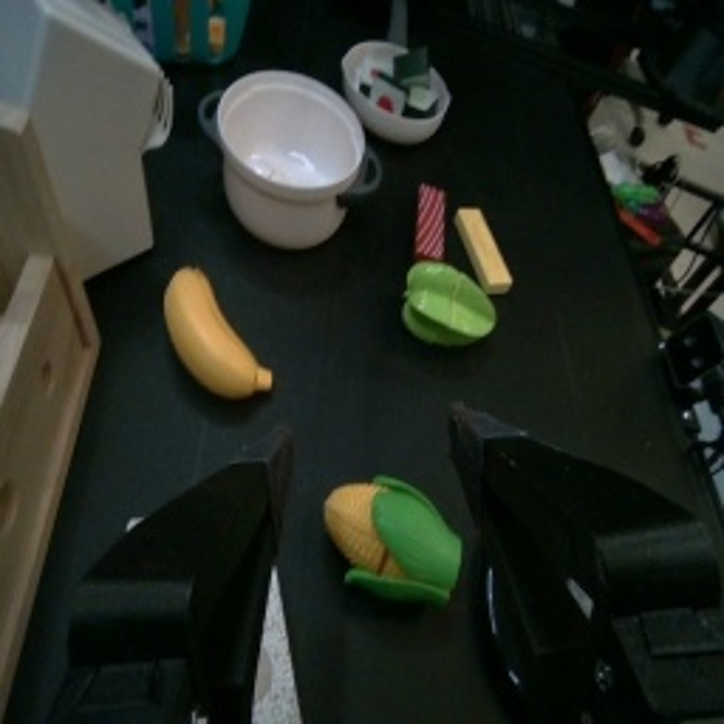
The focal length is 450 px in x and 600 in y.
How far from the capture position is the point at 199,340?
259 mm

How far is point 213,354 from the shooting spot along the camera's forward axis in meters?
0.26
